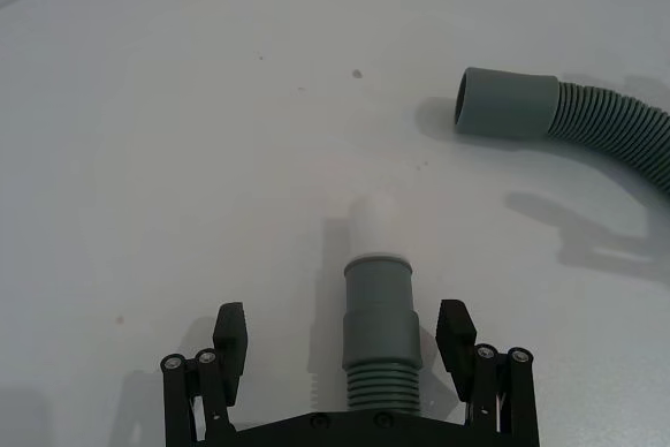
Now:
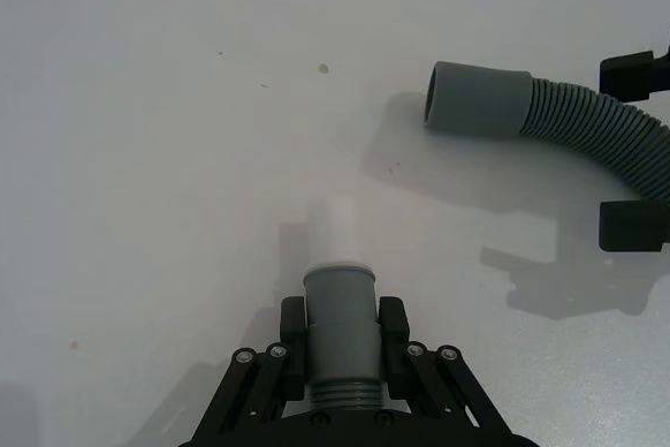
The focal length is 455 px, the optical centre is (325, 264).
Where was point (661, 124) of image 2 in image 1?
out of view
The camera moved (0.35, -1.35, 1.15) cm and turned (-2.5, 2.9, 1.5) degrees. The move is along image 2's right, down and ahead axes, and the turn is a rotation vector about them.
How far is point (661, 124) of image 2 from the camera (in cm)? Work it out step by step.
Match in image 1: out of view, so can't triangulate
Depth by eye ≈ 18.1 cm
